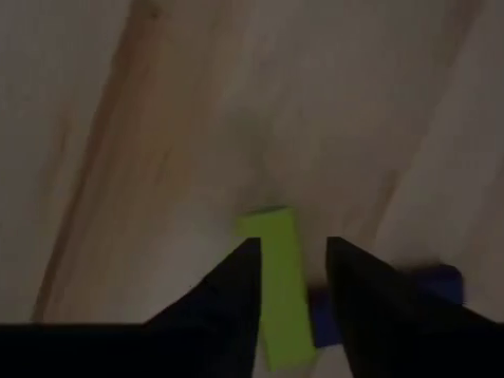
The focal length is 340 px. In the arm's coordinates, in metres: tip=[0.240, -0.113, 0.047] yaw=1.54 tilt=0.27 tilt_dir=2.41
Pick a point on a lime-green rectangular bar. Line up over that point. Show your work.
Lime-green rectangular bar: at (276, 284)
Going straight down, the gripper lands at: (271, 227)
Error right in the image ≈ 0.003 m
Error up in the image ≈ -0.027 m
Image right, in the arm's axes = (cos(yaw), sin(yaw)) = (cos(1.54), sin(1.54)) = (0.031, 1.000)
Image up, in the arm's axes = (-sin(yaw), cos(yaw)) = (-1.000, 0.031)
Move = error right × image right + error up × image up = 0.003 × (0.031, 1.000) + (-0.027) × (-1.000, 0.031) = (0.027, 0.002) m
Target = tip + move = (0.240, -0.113) + (0.027, 0.002) = (0.267, -0.111) m
Distance to move = √(0.027² + 0.002²) = 0.027 m
Lined up before the move (within 0.02 m)? 0.027 ≥ 0.02, so no
